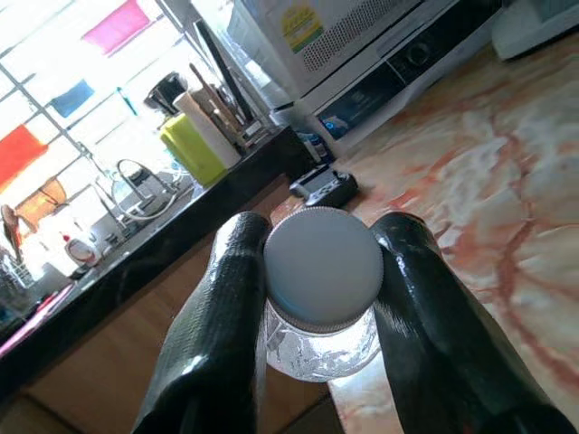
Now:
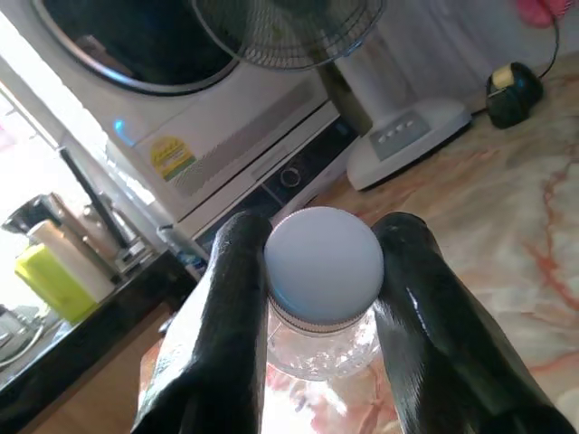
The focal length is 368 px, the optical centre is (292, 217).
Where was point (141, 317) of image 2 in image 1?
[264, 185]
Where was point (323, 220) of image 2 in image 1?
moved
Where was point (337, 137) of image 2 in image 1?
[478, 7]
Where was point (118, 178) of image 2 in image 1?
[245, 54]
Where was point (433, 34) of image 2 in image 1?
out of view
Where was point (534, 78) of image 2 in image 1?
out of view
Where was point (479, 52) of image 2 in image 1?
out of view
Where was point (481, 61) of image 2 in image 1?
out of view
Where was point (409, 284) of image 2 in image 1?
on the gripper
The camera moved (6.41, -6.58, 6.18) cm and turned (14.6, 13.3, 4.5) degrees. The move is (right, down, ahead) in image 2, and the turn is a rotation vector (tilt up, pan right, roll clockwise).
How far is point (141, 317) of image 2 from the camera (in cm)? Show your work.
In image 1: (264, 185)
Lens distortion: small
Corrected for the turn = (264, 185) rotated by (-14.6, -13.3, -4.5) degrees = (175, 286)
Shift in x = 175 − 141 = 34 px
Pixels from centre = 175 − 292 = -117 px
Depth = (focal length × move right − pixels from centre × move ahead) / shift = (368 × 6.41 − (-117) × 6.18) / 34 = (2358.88 − (-723.06)) / 34 = 3081.94 / 34 = 90.6 cm
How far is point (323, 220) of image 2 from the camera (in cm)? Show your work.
In image 1: it moved, so can't triangulate
Estimated depth ≈ 8.8 cm
